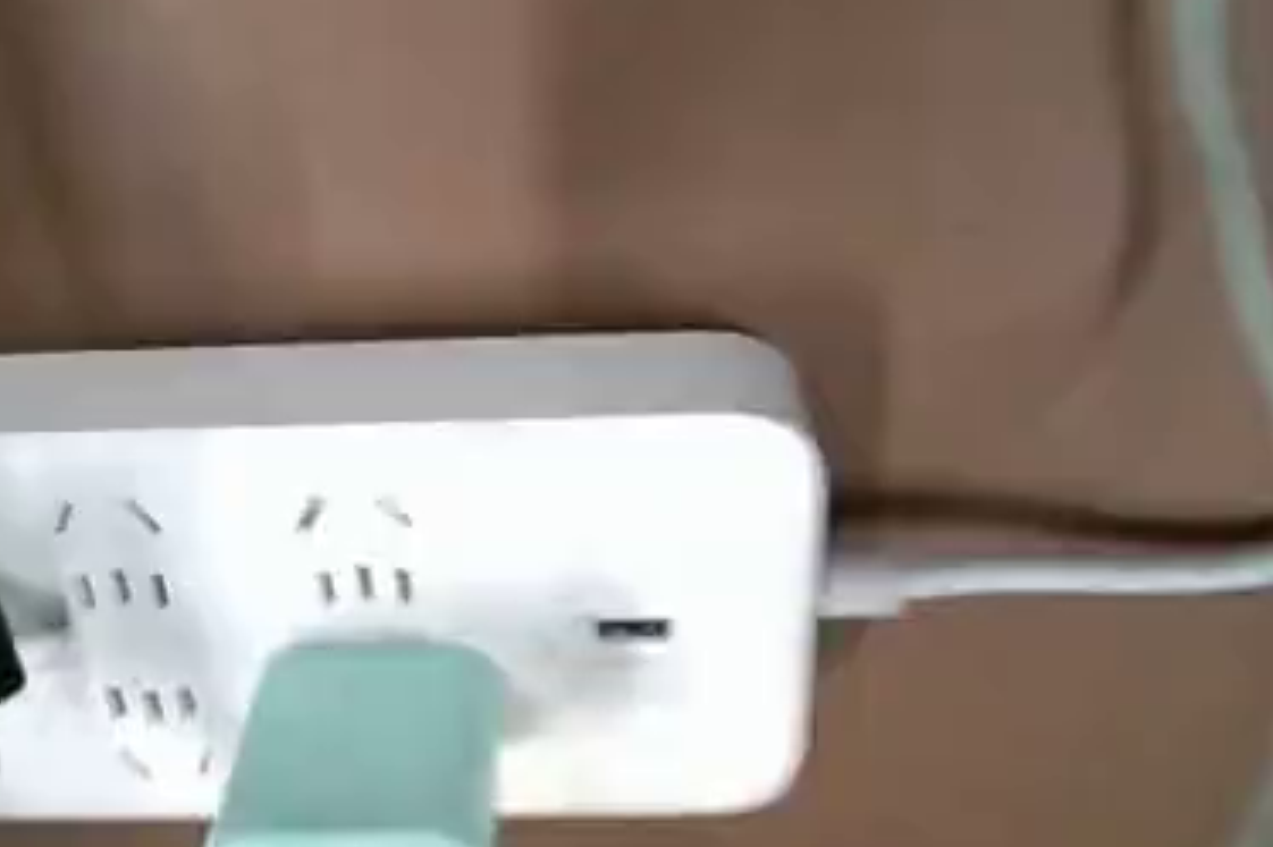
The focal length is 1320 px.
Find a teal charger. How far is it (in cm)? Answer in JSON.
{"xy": [362, 780], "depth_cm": 19.7}
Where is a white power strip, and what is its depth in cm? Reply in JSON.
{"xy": [597, 508], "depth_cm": 20.5}
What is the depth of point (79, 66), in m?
0.198
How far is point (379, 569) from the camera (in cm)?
21.3
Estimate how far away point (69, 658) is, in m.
0.225
